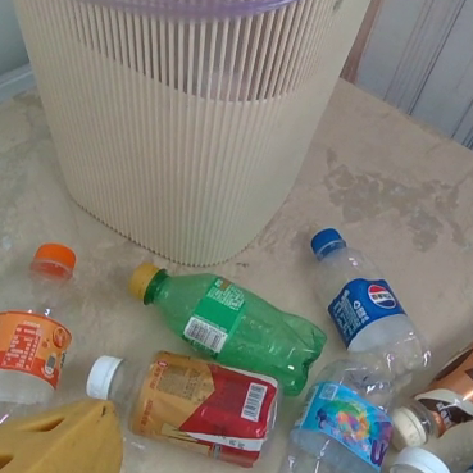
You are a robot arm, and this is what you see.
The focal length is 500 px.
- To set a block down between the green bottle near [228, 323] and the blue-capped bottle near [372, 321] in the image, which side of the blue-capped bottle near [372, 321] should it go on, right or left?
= left
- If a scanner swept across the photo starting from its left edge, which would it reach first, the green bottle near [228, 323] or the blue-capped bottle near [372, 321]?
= the green bottle
